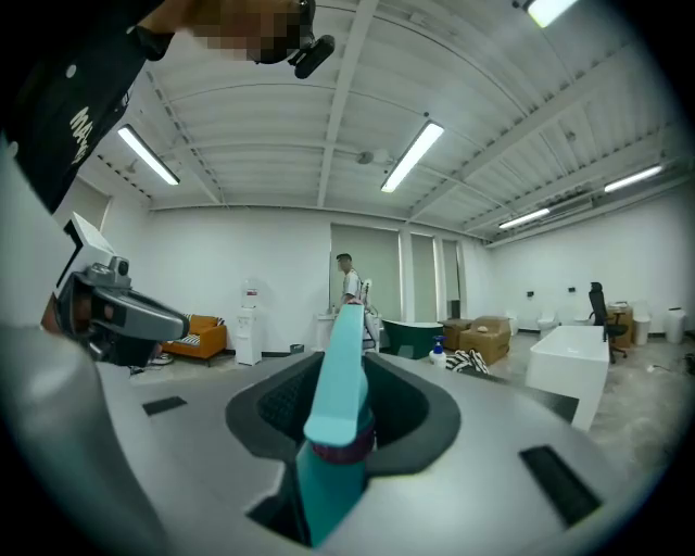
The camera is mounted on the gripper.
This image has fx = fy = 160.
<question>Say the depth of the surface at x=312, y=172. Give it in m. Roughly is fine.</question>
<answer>About 2.2 metres.</answer>
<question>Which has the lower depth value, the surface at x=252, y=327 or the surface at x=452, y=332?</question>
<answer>The surface at x=252, y=327.</answer>
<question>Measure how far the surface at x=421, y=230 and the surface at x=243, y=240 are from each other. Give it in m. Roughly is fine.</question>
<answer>About 3.7 metres.</answer>
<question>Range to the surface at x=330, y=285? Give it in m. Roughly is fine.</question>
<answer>About 2.8 metres.</answer>
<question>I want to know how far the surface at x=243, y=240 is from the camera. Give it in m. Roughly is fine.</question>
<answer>About 2.6 metres.</answer>
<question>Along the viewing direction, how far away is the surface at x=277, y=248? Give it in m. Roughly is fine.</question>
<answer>About 2.7 metres.</answer>
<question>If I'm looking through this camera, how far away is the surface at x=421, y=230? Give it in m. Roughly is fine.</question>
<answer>About 3.6 metres.</answer>
